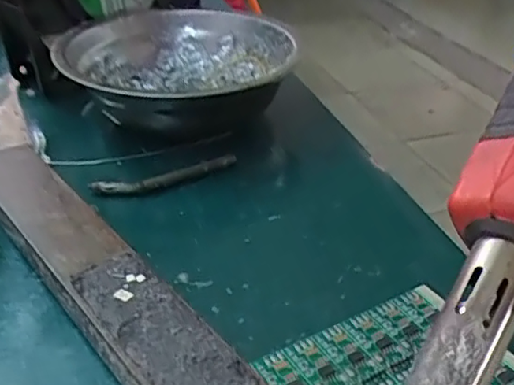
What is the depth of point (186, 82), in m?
0.325
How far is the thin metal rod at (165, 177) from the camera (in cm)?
29.0
